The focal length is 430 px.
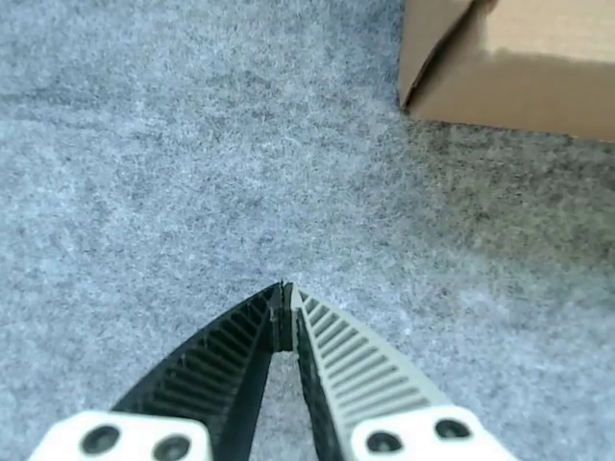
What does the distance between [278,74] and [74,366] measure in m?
0.11

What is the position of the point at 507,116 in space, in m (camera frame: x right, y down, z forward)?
(0.053, -0.030, 0.115)

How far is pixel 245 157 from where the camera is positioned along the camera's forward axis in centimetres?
13.2

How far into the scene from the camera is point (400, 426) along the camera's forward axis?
71mm

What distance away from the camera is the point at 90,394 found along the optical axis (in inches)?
5.31

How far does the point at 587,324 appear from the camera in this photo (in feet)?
0.42

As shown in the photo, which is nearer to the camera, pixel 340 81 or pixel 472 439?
pixel 472 439

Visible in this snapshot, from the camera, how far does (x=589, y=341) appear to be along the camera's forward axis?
0.421 ft

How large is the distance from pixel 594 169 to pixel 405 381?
9.2 cm

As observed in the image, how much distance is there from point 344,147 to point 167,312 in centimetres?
7.4

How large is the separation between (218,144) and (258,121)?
14 mm

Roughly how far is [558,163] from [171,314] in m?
0.12

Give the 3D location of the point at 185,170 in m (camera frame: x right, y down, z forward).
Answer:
(-0.037, -0.018, 0.133)

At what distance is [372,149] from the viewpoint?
131mm

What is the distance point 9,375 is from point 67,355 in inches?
0.81

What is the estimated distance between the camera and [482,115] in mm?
116

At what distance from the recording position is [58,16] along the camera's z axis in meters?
0.14

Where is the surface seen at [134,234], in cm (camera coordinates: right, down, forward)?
(-5.3, 0.2, 13.3)

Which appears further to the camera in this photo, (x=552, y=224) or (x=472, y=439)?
(x=552, y=224)

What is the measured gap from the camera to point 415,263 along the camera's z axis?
0.13 m
